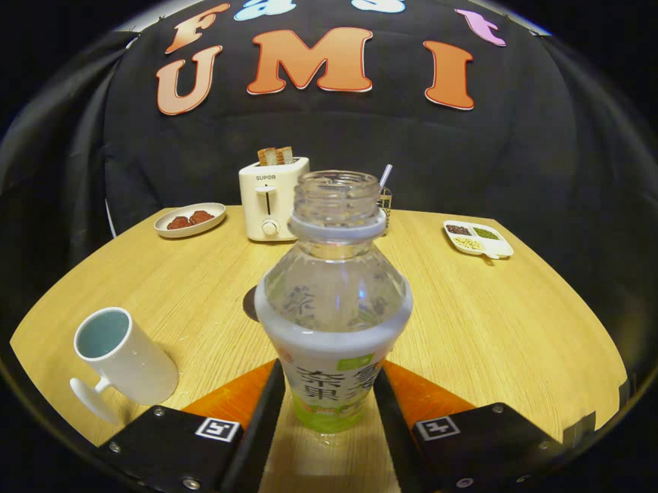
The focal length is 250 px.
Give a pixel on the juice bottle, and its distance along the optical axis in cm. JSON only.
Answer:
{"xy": [332, 313], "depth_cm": 7.7}

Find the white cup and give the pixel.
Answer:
(121, 356)

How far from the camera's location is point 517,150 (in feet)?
1.73

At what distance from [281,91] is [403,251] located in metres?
0.59

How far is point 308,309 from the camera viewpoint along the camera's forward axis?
7.9cm

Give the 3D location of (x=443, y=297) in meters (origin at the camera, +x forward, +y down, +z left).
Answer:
(0.298, 0.076, -0.153)

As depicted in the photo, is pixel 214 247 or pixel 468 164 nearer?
pixel 214 247

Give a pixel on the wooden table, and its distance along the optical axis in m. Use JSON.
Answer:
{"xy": [504, 336], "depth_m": 0.223}

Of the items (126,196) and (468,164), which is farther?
(126,196)

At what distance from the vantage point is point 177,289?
0.32 meters

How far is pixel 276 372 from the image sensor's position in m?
0.12

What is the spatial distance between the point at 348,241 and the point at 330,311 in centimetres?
2.7

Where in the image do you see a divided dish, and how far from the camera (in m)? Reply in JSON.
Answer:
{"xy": [478, 238], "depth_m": 0.455}

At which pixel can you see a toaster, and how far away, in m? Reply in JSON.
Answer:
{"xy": [272, 198], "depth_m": 0.416}

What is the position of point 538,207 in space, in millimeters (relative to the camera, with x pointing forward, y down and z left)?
(594, -166, -694)

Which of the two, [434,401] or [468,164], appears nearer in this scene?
[434,401]

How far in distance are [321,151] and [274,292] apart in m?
0.63

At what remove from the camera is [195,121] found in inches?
24.05

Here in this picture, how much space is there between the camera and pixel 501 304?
275 millimetres

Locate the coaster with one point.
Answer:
(250, 304)

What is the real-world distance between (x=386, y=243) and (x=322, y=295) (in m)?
0.40

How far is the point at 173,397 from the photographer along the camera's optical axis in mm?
155

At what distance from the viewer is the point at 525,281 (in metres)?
0.32
